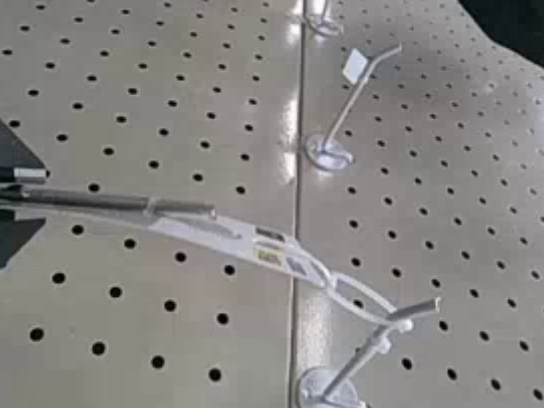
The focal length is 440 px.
how far away is the spot at [27, 127] from the pegboard at [139, 73]
Reply in plain English.
Answer: The actual distance between the pegboard at [139, 73] and the spot at [27, 127] is close to 9.2 centimetres.
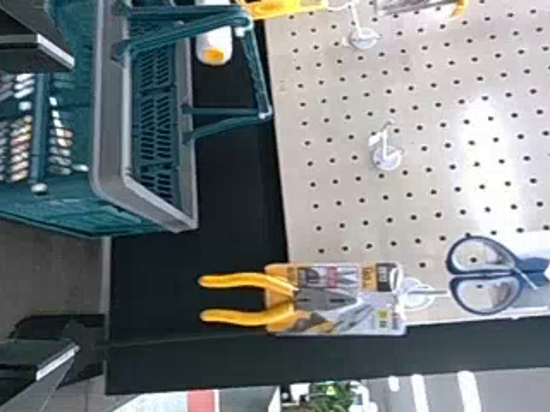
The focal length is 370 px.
how far away is the scissors at [528, 273] from the pegboard at [440, 129]
Reply in plain English.
Answer: The actual distance between the pegboard at [440, 129] and the scissors at [528, 273] is close to 20.9 centimetres.
